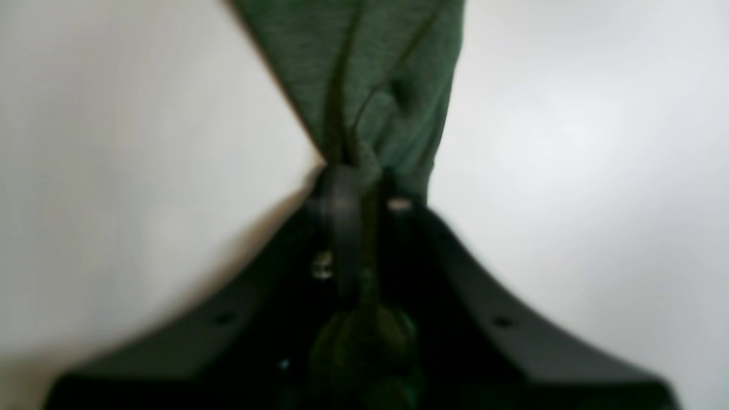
How long would a straight line from the spot at <664, 86> to the spot at <641, 251> be?
Options: 6.4 inches | 3.1 inches

3.1 inches

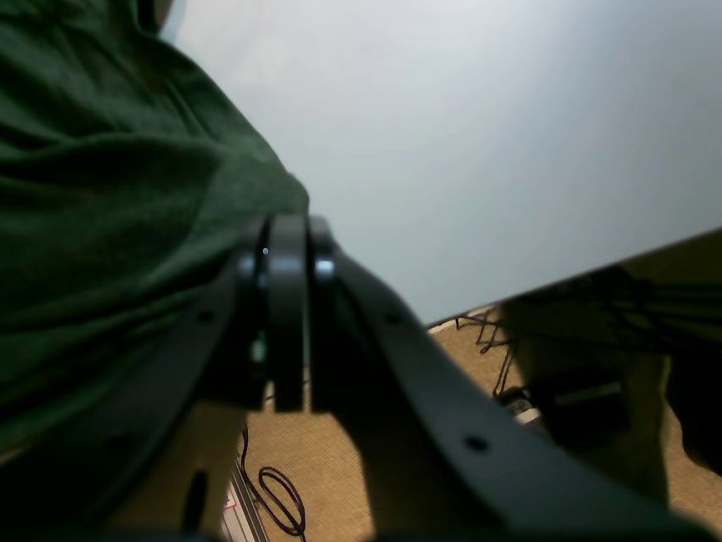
How long would a straight line from the spot at <591, 193> to the spot at <25, 37> be?
Options: 7.0 inches | 10.2 inches

10.2 inches

